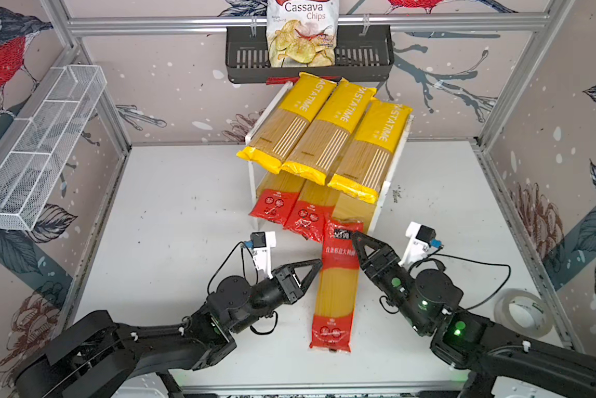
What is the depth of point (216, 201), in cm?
110.3
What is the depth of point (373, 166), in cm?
70.1
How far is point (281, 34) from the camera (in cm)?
89.8
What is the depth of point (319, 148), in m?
0.732
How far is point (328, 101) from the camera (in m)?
0.831
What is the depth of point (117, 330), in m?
0.490
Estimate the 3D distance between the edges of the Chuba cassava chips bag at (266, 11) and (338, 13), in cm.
16.7
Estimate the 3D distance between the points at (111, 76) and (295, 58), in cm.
55.2
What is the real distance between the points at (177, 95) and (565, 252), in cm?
111.6
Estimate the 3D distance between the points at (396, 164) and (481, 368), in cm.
35.2
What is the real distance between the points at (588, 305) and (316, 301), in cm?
61.7
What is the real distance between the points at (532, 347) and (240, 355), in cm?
55.4
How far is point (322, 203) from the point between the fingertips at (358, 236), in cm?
13.5
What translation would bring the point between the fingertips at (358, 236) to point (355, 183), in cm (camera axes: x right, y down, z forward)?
-2.2, -10.9, -8.6
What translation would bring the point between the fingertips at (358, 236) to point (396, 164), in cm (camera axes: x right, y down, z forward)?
6.1, -14.5, -5.7
